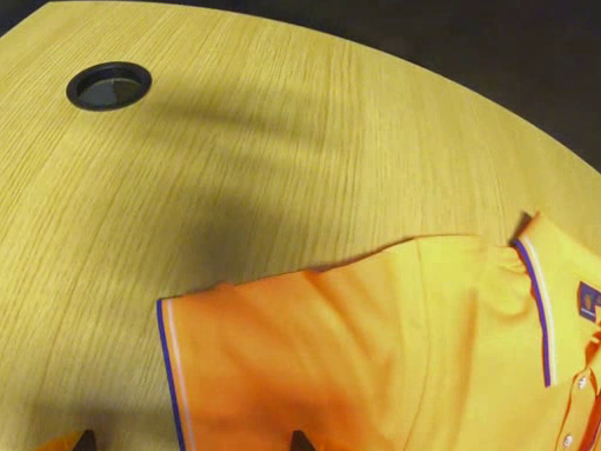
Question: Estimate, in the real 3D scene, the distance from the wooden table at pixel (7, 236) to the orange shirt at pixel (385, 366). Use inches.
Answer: 8.0in

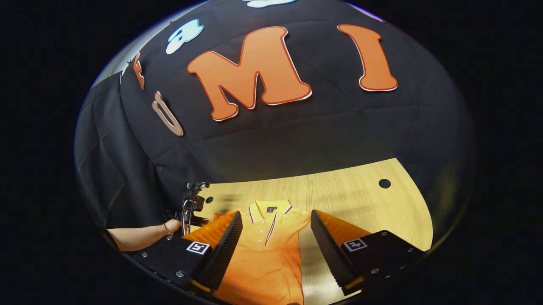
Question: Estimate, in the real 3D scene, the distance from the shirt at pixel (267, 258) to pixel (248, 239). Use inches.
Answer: 4.6in

